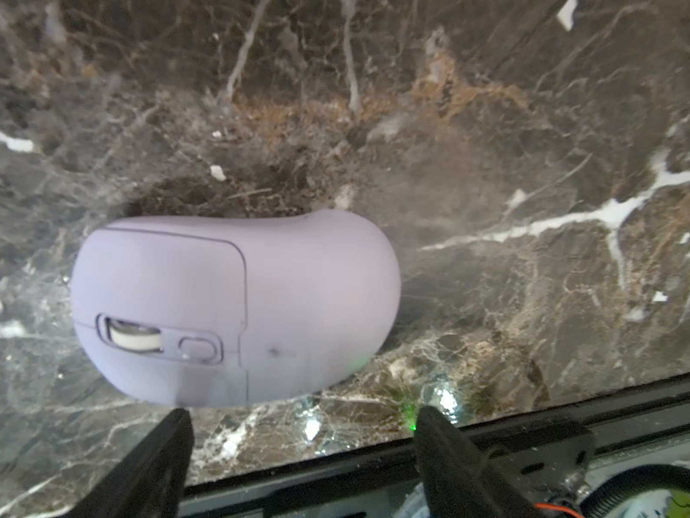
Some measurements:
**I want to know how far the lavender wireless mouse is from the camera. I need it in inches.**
Roughly 3.0 inches from the viewpoint.

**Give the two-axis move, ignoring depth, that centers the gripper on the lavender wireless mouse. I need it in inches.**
0.9 inches left and 1.6 inches up.

